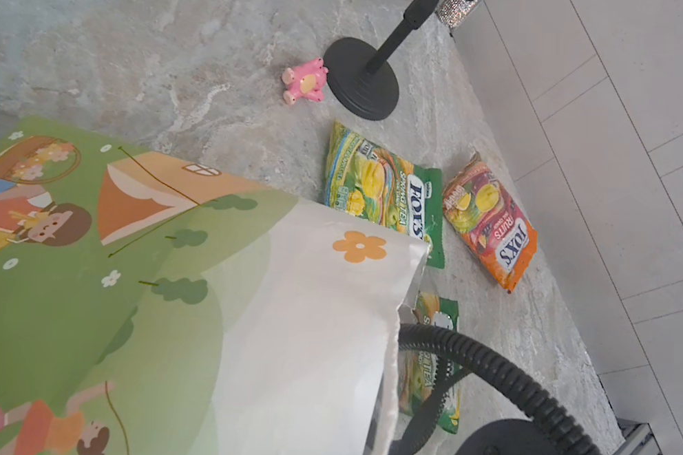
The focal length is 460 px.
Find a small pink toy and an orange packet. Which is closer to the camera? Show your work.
Small pink toy: pixel (302, 78), depth ≈ 52.3 cm
Orange packet: pixel (481, 210), depth ≈ 61.7 cm
Depths: 52.3 < 61.7
Answer: small pink toy
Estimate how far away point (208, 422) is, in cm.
14.3
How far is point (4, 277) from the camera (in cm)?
19.6
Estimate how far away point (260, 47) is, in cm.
54.5
